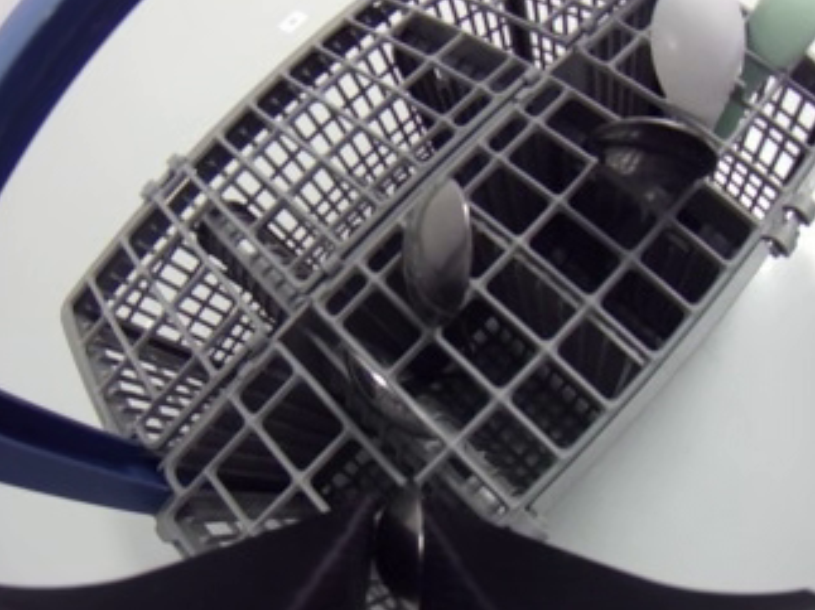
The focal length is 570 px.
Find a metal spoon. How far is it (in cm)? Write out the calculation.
Pixel: (435, 240)
Edge pixels: (402, 250), (470, 250)
Apparent span = 470 - 402 = 68 px
Physical span ≈ 1.4 cm
Depth = focal length · physical span / apparent span = 570 · 1.4 / 68 = 11.7 cm
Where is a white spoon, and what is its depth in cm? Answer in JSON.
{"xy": [697, 28], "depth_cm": 9.8}
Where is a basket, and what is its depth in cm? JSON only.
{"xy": [621, 333], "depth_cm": 11.5}
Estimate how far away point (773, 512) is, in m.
0.194
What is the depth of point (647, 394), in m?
0.112
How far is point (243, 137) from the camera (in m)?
0.165
